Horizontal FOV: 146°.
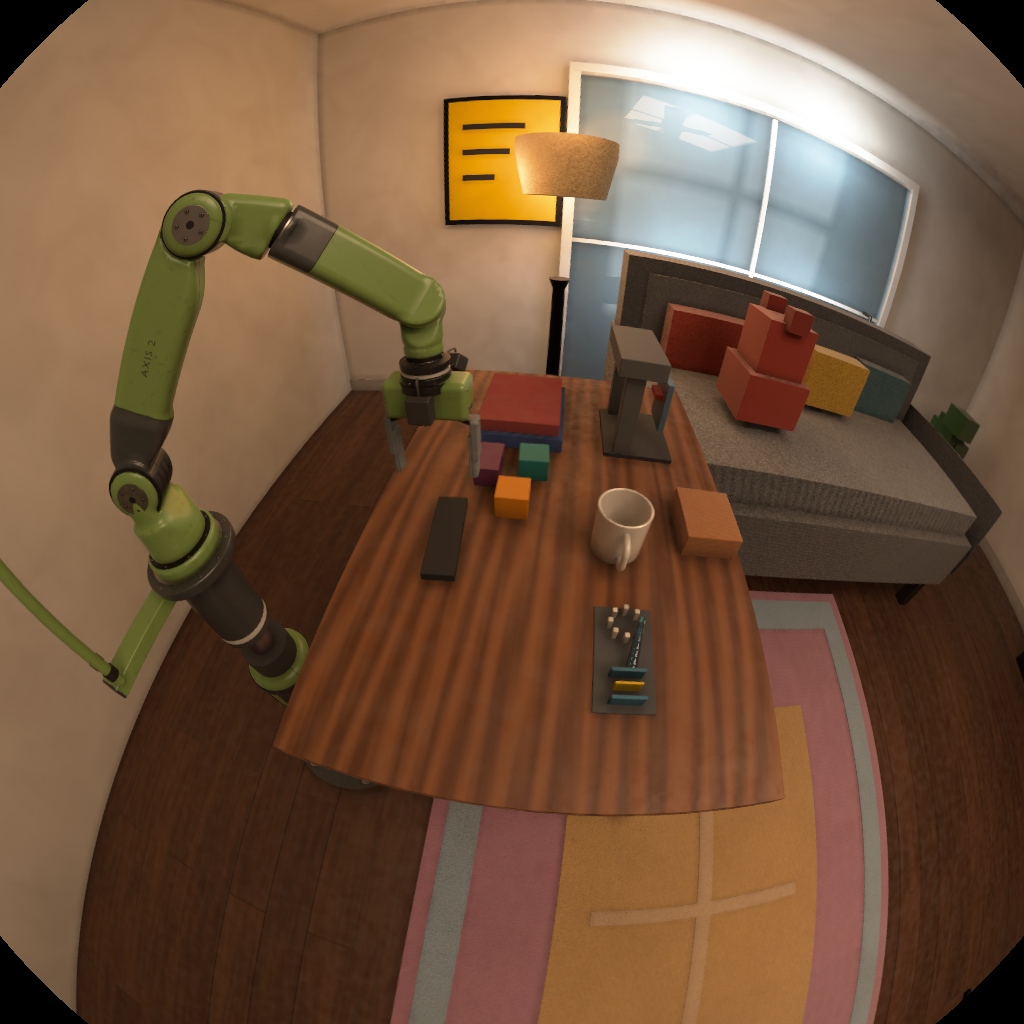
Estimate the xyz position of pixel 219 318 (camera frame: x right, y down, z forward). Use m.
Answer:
(-1.336, -0.884, 1.338)

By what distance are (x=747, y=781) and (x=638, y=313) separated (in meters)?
1.75

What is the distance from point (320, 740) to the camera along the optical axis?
426 mm

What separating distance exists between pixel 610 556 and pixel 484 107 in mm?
2355

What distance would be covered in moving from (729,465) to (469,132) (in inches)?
84.16

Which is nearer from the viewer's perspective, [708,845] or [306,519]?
[708,845]

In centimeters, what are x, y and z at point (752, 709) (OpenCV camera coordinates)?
(34.8, 28.5, 45.8)

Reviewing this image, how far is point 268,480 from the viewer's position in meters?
1.95

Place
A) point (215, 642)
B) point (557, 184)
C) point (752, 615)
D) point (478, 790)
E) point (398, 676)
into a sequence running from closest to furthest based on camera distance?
1. point (478, 790)
2. point (398, 676)
3. point (752, 615)
4. point (557, 184)
5. point (215, 642)

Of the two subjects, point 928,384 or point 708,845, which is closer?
point 708,845

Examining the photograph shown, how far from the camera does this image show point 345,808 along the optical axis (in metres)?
0.93

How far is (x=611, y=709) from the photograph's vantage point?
0.47m

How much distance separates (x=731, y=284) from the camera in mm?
1390

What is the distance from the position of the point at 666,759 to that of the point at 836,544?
128.7 cm

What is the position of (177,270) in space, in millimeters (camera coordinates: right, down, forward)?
(-325, -235, 241)

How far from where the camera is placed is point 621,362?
2.300 feet

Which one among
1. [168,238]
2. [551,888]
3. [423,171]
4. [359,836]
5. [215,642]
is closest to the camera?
[168,238]

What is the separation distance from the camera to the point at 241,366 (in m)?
1.57

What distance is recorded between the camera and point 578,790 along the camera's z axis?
15.70 inches

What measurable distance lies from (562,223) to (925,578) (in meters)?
2.70

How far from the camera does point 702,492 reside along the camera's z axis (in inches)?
28.18

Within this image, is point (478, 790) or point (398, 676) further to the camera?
point (398, 676)

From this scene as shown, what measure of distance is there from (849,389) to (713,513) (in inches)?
56.87
